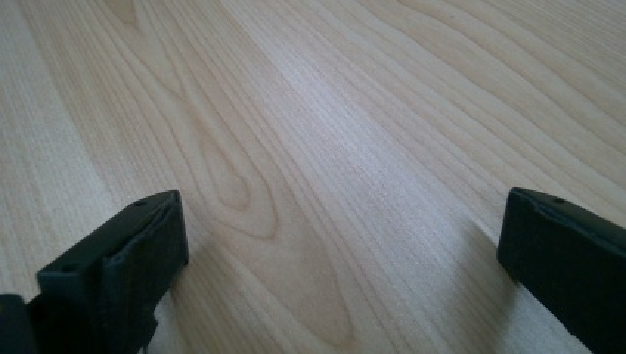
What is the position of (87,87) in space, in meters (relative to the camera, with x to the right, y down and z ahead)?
(-0.089, -0.035, 0.126)

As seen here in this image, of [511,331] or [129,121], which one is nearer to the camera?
[511,331]

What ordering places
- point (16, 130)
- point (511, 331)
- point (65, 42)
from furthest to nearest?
point (65, 42)
point (16, 130)
point (511, 331)

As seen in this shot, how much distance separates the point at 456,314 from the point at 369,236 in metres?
0.032

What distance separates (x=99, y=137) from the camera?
11.5 centimetres

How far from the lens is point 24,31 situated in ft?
0.460

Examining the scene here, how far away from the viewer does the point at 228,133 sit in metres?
0.116

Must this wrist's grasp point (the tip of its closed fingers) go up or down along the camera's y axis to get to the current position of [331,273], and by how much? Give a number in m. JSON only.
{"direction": "down", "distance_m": 0.022}

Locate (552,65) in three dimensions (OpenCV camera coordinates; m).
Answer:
(0.099, -0.046, 0.131)

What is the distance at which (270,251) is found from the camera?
9.6cm

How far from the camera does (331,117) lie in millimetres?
119

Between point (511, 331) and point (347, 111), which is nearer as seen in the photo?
point (511, 331)

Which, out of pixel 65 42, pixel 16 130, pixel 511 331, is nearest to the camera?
pixel 511 331

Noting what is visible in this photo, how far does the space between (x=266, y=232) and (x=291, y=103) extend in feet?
0.166

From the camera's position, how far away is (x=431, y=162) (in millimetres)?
110

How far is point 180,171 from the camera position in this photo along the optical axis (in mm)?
109

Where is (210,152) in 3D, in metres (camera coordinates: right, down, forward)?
(-0.036, -0.008, 0.112)

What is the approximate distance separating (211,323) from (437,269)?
0.066 meters

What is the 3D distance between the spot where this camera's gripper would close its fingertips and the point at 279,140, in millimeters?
28

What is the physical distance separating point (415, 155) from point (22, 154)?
0.451ft

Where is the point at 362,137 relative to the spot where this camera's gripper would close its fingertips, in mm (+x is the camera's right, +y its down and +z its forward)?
(9, -20, 2)

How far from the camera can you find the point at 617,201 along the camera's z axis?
10.3 cm

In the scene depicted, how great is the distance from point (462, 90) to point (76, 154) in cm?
14.5

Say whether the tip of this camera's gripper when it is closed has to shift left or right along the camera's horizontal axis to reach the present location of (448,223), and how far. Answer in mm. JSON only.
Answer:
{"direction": "right", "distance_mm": 34}

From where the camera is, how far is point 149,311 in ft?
0.208

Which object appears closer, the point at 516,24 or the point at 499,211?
the point at 499,211

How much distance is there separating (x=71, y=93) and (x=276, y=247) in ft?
0.338
